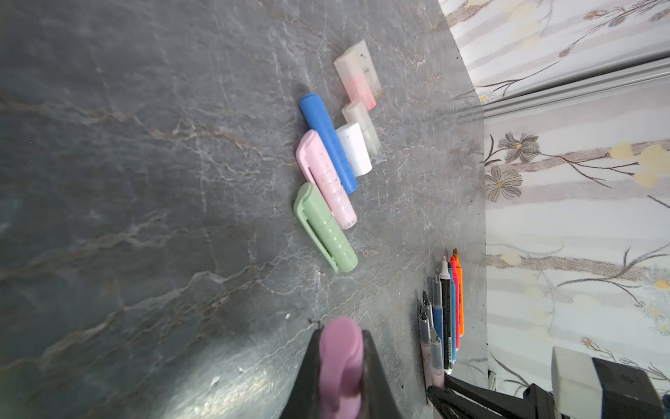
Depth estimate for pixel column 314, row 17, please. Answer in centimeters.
13.8

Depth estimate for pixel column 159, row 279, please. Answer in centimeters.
7.7

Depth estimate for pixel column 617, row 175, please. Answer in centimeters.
54.4

